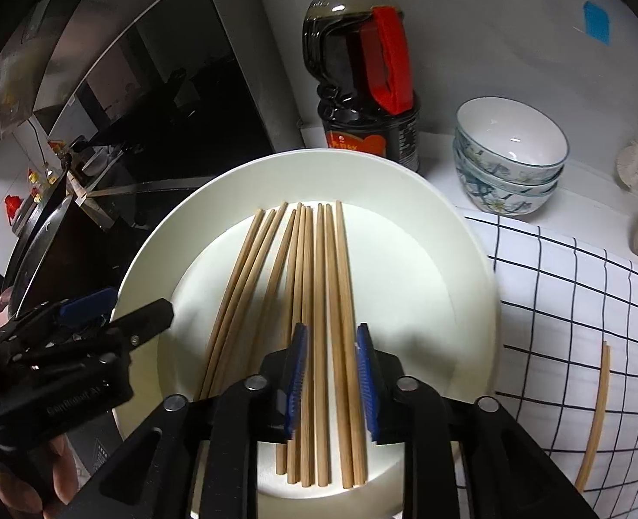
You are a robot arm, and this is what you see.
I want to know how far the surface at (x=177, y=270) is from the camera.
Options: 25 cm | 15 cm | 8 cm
25 cm
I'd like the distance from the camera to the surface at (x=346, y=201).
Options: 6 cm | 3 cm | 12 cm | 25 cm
25 cm
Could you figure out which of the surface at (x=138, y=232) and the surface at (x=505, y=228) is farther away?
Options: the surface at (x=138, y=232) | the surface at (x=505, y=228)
the surface at (x=138, y=232)
